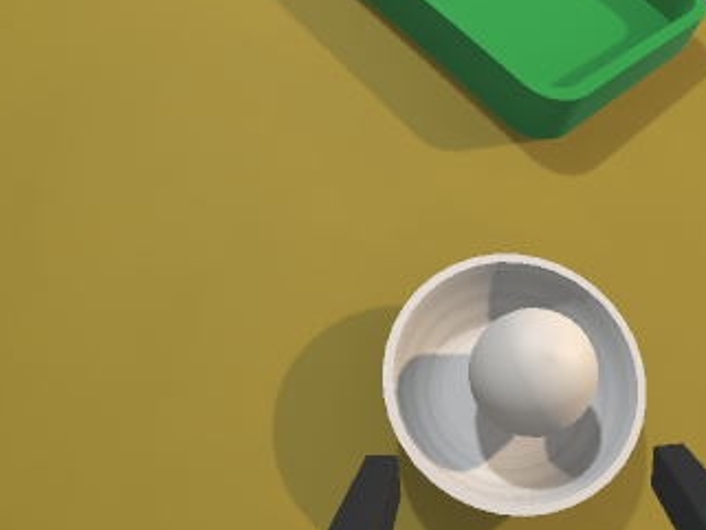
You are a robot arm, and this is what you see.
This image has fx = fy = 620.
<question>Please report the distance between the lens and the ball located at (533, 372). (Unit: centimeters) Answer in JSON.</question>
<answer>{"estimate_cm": 16.2}</answer>
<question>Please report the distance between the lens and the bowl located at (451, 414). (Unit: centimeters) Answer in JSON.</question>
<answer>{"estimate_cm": 19.6}</answer>
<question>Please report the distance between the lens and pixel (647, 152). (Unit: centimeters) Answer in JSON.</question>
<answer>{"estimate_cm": 24.9}</answer>
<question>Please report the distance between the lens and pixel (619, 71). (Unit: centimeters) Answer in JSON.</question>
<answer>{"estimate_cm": 23.4}</answer>
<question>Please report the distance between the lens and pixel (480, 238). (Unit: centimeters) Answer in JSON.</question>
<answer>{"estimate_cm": 22.8}</answer>
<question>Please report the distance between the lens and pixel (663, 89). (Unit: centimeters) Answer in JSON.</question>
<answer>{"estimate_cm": 26.7}</answer>
